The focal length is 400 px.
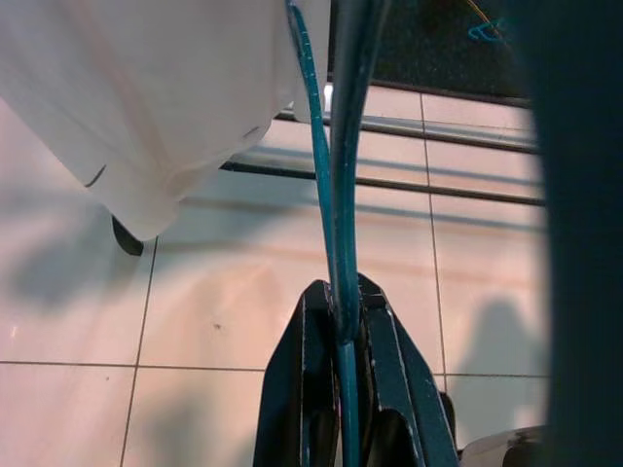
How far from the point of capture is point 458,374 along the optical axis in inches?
29.96

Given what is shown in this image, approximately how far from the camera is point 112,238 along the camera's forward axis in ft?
2.43

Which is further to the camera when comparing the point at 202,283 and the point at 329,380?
the point at 202,283

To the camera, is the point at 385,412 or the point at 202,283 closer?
the point at 385,412

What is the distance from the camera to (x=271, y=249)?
77.6 cm

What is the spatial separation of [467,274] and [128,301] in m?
0.66

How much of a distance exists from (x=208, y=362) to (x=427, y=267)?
1.505 ft

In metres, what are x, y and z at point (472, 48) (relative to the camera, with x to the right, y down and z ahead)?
(0.390, -0.453, 0.952)

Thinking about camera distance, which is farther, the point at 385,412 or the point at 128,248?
the point at 128,248

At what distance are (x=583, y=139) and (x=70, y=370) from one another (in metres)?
0.79

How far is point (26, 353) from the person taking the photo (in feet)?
2.21

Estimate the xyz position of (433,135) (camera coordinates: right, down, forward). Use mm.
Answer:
(268, -218, 871)

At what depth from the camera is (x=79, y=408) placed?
66.1 cm

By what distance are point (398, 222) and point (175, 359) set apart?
1.646 feet

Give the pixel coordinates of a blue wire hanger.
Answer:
(323, 185)

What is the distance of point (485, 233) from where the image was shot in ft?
2.73

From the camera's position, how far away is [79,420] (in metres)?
0.66

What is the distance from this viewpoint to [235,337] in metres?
0.71
